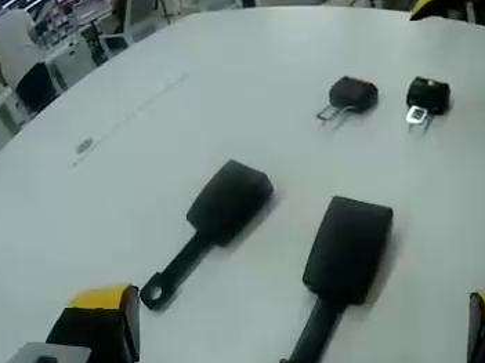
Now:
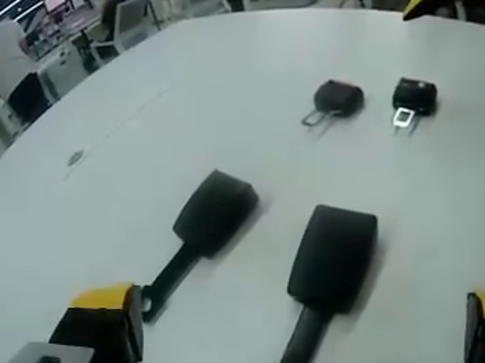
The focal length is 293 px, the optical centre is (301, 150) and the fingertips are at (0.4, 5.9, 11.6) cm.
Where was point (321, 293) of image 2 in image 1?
[335, 284]
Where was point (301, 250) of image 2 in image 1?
[317, 241]
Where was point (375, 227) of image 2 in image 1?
[390, 219]
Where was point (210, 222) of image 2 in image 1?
[223, 212]
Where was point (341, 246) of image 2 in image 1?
[357, 238]
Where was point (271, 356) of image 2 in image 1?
[283, 346]
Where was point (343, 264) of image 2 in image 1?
[358, 256]
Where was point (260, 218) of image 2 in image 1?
[274, 209]
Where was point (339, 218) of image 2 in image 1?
[355, 211]
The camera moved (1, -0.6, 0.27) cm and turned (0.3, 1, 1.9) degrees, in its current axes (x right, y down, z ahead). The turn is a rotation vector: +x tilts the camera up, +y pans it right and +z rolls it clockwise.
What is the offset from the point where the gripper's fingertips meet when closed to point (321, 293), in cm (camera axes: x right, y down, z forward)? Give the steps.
Same point in image 1: (335, 284)
Lens distortion: too large to triangulate
Depth by eye ≈ 17.7 cm
Right of the camera ≈ 1.3 cm
Down from the camera ≈ 9.5 cm
Offset = (right, down, depth) - fingertips = (1.3, 9.5, 17.7) - (0.4, 5.9, 11.6) = (0.9, 3.6, 6.1) cm
Between the fingers? no
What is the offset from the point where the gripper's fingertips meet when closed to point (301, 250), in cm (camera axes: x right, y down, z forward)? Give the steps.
Same point in image 1: (317, 241)
Lens distortion: small
Corrected for the turn = (317, 241) rotated by (-0.3, -1, -1.9) degrees = (315, 242)
Parallax in x = 315 - 301 = 14 px
Pixels from centre = 315 - 301 = 14 px
Depth = (focal length · move right - pixels from centre · move ahead) / parallax = (293 · 1 - 14 · 0.27) / 14 = (293 - 3.78) / 14 = 289.22 / 14 = 20.7 cm
Right of the camera ≈ 0.0 cm
Down from the camera ≈ 7.4 cm
Offset = (right, down, depth) - fingertips = (0.0, 7.4, 20.7) - (0.4, 5.9, 11.6) = (-0.4, 1.5, 9.1) cm
Between the fingers? no
